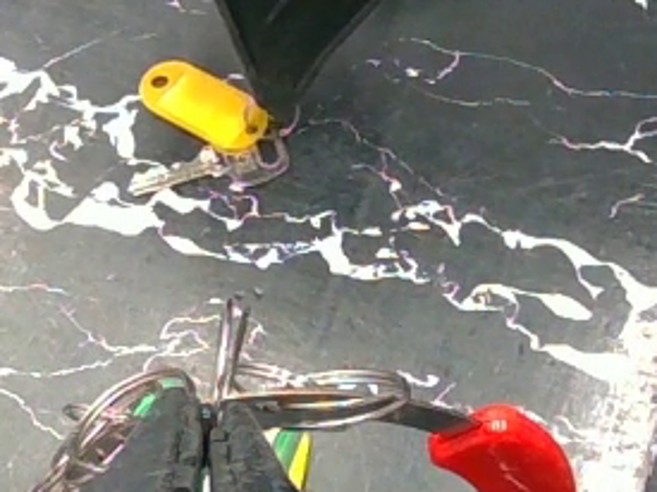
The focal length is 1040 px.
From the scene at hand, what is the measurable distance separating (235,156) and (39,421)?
0.11 metres

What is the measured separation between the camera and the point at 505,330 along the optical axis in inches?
12.59

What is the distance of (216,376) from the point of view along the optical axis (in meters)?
0.31

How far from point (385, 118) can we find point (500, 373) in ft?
0.31

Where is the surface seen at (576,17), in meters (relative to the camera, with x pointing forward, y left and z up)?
(0.371, -0.085, 0.079)

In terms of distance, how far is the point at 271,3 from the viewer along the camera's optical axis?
0.30 m

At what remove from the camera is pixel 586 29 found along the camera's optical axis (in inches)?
14.52

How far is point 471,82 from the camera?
1.178ft

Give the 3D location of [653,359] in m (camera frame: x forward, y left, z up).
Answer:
(0.317, -0.095, -0.034)

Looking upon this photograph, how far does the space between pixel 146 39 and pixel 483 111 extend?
0.393ft

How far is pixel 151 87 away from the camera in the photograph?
34.4cm

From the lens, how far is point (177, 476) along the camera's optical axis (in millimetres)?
104

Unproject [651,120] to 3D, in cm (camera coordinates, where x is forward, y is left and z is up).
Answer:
(35.3, -10.5, 4.1)

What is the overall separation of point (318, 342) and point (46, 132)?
0.394 feet

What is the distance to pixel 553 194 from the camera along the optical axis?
13.41 inches

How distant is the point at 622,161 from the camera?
346 millimetres

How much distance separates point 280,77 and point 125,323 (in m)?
0.09
